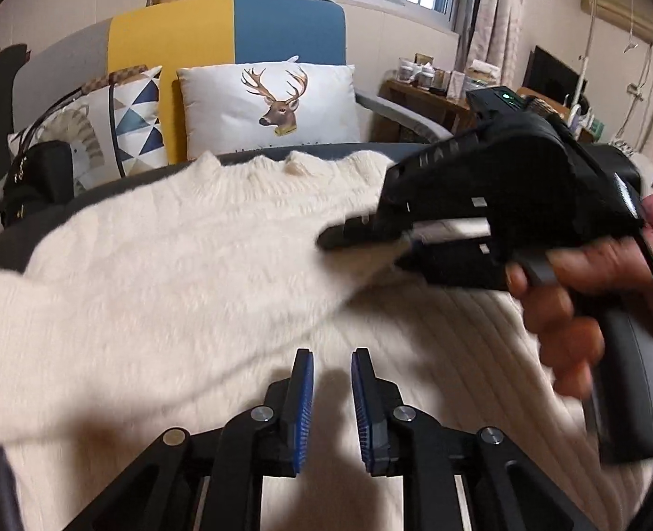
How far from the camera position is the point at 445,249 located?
16.7cm

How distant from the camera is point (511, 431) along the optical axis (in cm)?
12.0

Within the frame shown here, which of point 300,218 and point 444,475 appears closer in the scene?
point 444,475

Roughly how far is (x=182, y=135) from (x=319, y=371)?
78.3cm

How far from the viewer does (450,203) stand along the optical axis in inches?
4.93

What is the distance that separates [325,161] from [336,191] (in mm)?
65

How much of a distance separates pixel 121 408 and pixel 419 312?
18.1 cm

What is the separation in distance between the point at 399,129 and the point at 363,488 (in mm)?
1446

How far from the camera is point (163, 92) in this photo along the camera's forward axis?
1.935 feet

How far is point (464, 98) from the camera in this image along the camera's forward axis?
103.1cm

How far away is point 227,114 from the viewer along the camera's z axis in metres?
0.624

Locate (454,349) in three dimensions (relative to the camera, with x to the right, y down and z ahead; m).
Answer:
(0.078, 0.050, 0.159)

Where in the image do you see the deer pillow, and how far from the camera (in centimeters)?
(269, 104), 65.2 centimeters

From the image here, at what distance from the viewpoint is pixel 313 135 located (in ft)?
2.441

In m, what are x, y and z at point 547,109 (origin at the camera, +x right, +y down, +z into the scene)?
(0.112, -0.083, 0.100)

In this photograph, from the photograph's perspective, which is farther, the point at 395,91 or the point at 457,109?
the point at 395,91

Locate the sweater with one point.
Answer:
(156, 272)

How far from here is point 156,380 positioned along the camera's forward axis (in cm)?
11.7

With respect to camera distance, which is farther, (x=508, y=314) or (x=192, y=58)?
(x=192, y=58)
